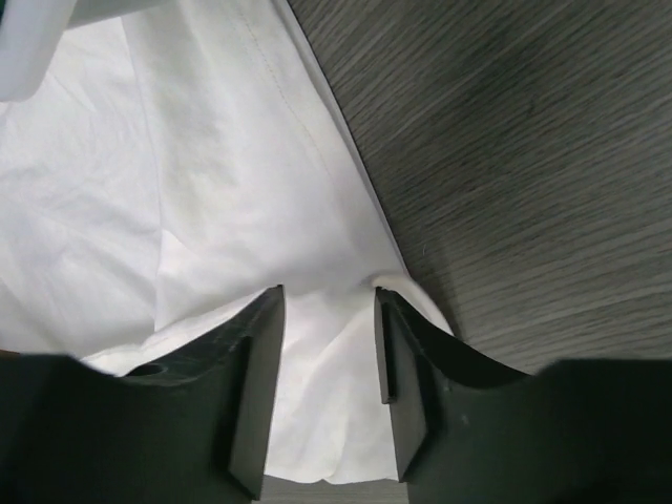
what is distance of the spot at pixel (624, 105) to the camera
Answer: 11.8 centimetres
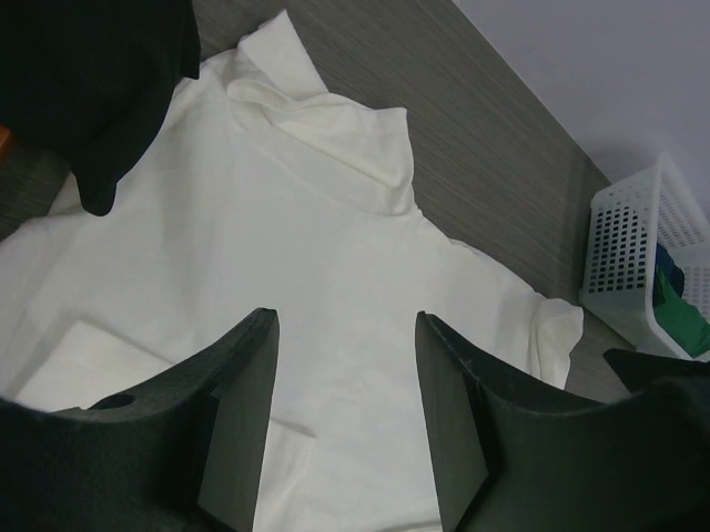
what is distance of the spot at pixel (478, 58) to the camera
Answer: 50.9 centimetres
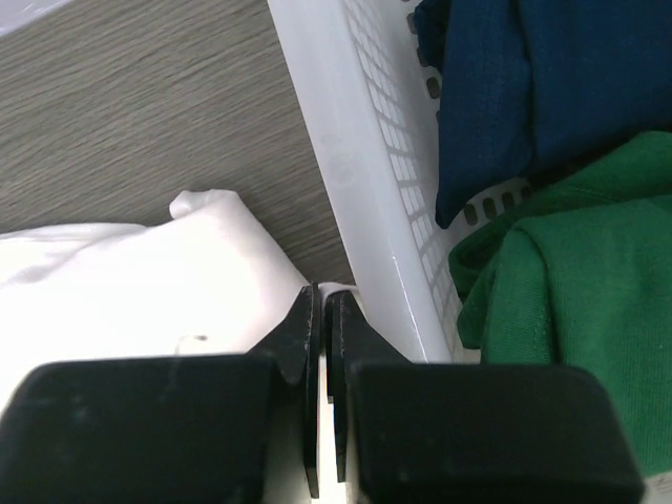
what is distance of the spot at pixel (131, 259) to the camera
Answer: 20.2 centimetres
